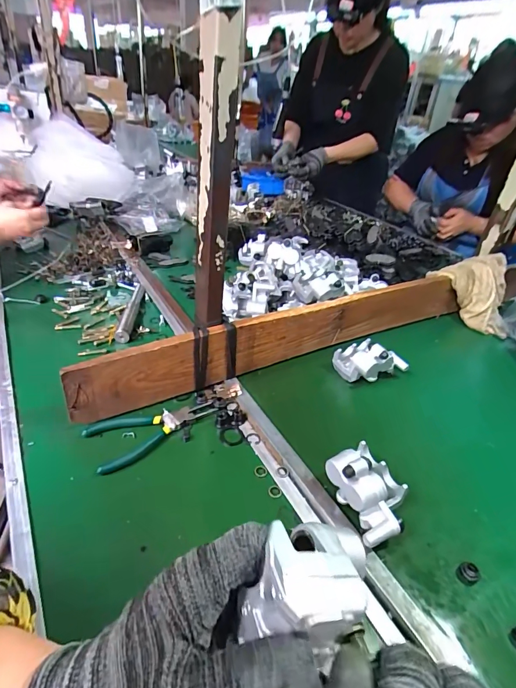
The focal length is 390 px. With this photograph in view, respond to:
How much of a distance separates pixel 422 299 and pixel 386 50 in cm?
107.9

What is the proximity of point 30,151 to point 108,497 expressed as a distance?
1.273 m

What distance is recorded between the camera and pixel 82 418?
47.4 cm

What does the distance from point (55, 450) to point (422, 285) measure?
664 millimetres

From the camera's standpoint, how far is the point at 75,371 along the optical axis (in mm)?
439

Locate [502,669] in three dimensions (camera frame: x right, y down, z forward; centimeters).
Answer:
(21.0, 27.9, 33.2)

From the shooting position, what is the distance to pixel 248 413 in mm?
538

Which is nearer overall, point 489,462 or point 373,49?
point 489,462

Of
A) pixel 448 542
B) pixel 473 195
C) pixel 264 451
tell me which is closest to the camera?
pixel 448 542

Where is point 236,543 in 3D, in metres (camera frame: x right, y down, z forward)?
(-0.011, 0.097, 0.189)

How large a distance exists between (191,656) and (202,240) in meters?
0.414

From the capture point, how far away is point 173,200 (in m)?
1.152

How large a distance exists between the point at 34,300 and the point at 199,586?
2.292 ft

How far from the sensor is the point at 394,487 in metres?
0.436

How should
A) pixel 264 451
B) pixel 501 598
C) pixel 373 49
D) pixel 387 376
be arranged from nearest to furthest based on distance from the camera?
pixel 501 598, pixel 264 451, pixel 387 376, pixel 373 49

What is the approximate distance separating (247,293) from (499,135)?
1057 mm

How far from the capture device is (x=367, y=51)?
4.551ft

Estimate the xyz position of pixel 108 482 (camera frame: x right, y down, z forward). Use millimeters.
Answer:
(-169, 156, 439)

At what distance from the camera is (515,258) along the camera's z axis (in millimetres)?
859

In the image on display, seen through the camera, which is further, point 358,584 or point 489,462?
point 489,462

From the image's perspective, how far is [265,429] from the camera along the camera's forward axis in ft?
1.709

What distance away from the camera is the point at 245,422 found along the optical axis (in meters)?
0.527

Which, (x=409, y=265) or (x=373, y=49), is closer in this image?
(x=409, y=265)
